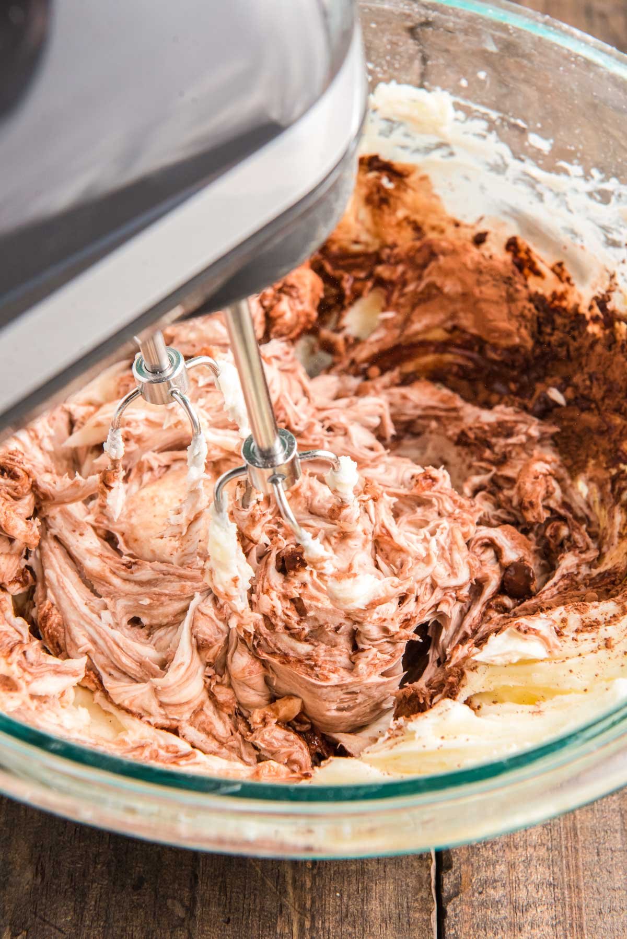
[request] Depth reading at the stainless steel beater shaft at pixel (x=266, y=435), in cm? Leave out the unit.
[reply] 42.4
